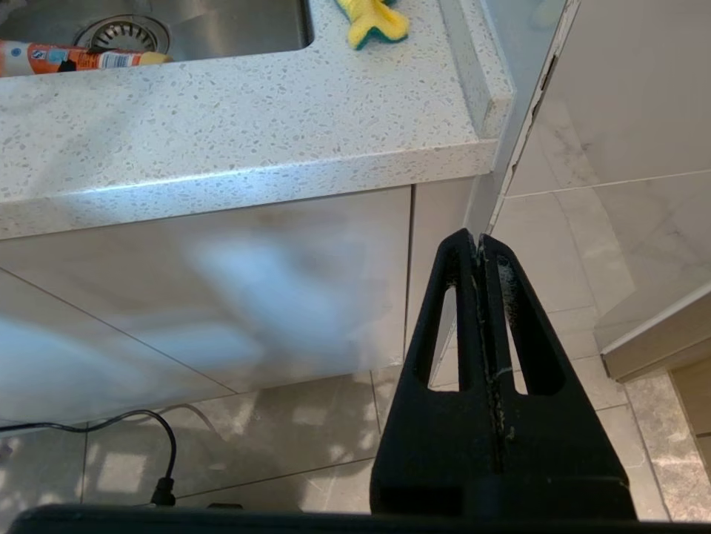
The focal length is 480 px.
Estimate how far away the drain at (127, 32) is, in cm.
65.8
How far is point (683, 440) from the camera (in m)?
1.10
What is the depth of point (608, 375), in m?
1.12
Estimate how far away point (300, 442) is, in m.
1.05
